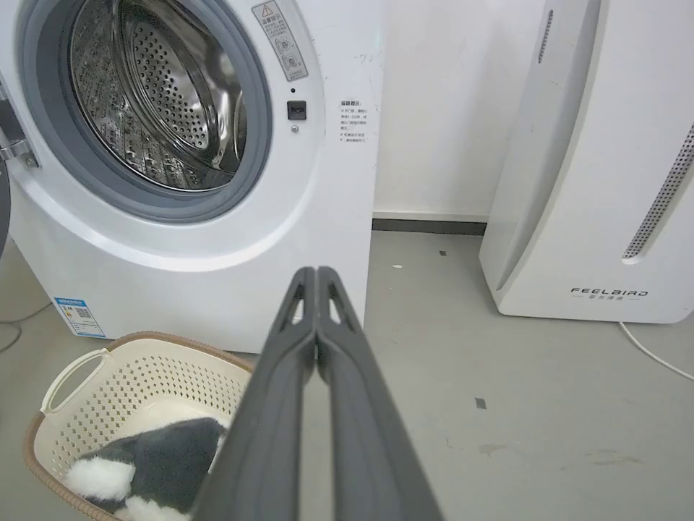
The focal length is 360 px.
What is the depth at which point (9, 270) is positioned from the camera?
2.990ft

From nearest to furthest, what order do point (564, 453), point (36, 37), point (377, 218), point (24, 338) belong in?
point (36, 37), point (564, 453), point (24, 338), point (377, 218)

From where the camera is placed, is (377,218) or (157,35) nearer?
(157,35)

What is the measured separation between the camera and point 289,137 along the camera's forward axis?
43.5cm

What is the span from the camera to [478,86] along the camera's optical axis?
32.68 inches

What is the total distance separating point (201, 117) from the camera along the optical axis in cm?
78.2

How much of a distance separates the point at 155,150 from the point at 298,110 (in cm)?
46.1

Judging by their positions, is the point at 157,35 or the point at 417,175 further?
the point at 417,175

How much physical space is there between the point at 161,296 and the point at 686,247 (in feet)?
2.995

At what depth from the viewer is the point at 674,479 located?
0.547 metres

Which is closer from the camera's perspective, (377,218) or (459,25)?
(459,25)

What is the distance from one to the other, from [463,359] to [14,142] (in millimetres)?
835

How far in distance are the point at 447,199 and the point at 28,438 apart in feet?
3.239

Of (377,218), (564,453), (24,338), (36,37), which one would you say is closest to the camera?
(36,37)

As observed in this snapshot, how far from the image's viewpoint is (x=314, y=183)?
1.485ft

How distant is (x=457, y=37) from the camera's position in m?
0.775

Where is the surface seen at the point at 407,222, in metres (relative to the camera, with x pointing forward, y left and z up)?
(1.054, -0.172, 0.111)

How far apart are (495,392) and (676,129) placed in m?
0.488

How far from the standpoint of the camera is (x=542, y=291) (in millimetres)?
748

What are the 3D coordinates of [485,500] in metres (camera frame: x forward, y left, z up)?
(0.524, -0.197, -0.343)

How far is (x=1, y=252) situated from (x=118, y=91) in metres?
0.359

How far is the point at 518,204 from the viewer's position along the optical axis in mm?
712

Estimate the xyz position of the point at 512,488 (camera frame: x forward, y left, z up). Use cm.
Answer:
(53.9, -24.1, -33.4)
